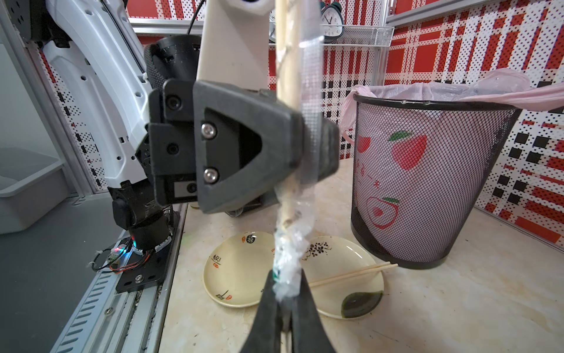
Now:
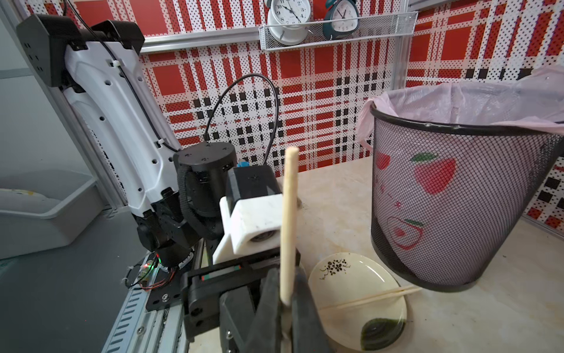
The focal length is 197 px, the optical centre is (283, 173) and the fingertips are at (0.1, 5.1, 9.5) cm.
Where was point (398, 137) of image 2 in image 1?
[378, 117]
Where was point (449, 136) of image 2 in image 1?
[421, 112]
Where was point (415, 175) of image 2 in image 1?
[392, 153]
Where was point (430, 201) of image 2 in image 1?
[405, 177]
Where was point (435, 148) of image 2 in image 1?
[409, 125]
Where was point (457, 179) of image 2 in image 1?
[428, 154]
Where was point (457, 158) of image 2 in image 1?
[428, 134]
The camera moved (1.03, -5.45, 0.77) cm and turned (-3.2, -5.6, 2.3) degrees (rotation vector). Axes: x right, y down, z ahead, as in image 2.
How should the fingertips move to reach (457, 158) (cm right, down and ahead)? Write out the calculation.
Match in image 1: (428, 134)
Lens distortion: small
With the camera's turn undone = (428, 134) rotated by (3.2, 5.6, -2.3) degrees = (460, 112)
Parallax in y = 112 - 158 = -46 px
Pixels from centre = 112 - 173 = -61 px
Depth = (focal length × move down - pixels from centre × move ahead) / parallax = (197 × (-5.45) - (-61) × 0.77) / (-46) = (-1073.65 - (-46.97)) / (-46) = -1026.68 / (-46) = 22.3 cm
Right of the camera ≈ 19.7 cm
Down from the camera ≈ -1.5 cm
Offset = (right, down, depth) - fingertips = (19.7, -1.5, 22.3) - (0.1, 5.1, 9.5) = (19.6, -6.6, 12.8) cm
Between the fingers? no
